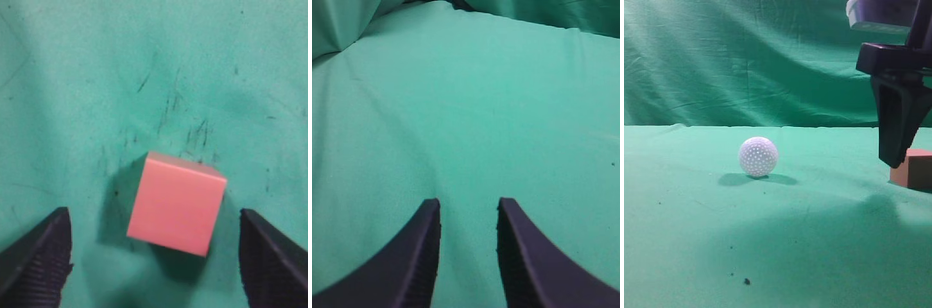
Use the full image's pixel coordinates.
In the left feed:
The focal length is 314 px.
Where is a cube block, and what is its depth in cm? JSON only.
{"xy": [176, 203], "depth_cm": 11.9}
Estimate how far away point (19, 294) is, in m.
0.065
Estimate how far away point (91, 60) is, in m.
0.147
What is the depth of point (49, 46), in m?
0.146
